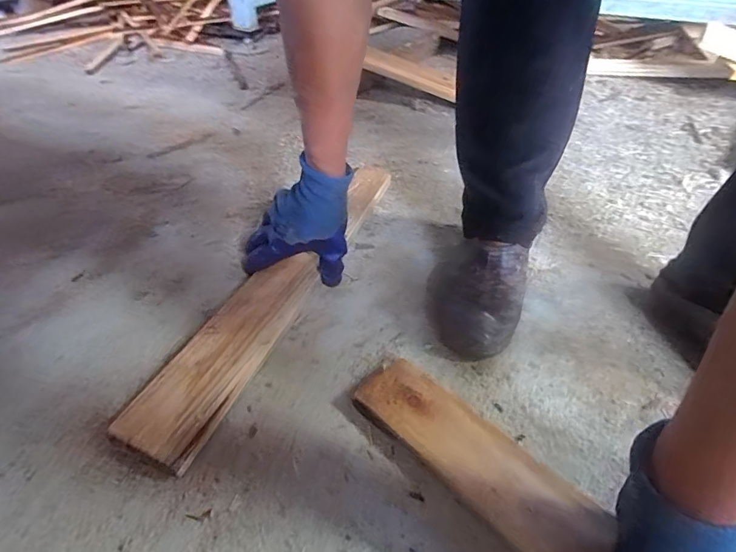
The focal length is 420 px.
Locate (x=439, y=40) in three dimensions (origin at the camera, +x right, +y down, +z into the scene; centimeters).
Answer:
(20.0, -65.9, 118.6)

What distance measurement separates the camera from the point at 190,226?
23.04 inches

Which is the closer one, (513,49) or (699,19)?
(513,49)

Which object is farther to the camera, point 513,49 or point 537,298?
point 537,298

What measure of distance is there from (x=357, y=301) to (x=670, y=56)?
110.4cm

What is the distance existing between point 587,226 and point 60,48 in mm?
1532

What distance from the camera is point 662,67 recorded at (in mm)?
1048

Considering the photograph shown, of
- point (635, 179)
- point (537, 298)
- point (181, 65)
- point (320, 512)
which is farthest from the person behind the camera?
point (181, 65)

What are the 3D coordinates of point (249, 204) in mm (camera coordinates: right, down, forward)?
(-176, -107, 631)

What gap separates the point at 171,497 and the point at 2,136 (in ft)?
2.755

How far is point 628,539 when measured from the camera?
0.754 ft

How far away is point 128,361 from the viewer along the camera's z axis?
1.364 ft

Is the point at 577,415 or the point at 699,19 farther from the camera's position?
the point at 699,19

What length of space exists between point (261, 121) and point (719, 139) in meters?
0.869

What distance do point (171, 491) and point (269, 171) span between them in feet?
1.717

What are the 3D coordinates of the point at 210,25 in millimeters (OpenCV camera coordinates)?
(-494, -786, 1329)

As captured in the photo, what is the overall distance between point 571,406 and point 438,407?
0.412 feet

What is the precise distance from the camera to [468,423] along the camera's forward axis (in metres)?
0.351

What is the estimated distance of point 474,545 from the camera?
29.9 cm

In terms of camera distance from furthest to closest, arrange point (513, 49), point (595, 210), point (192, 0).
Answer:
point (192, 0) > point (595, 210) > point (513, 49)

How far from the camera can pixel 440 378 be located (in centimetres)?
40.4

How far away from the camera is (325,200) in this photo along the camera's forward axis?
425 mm

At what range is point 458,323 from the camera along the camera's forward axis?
17.12 inches
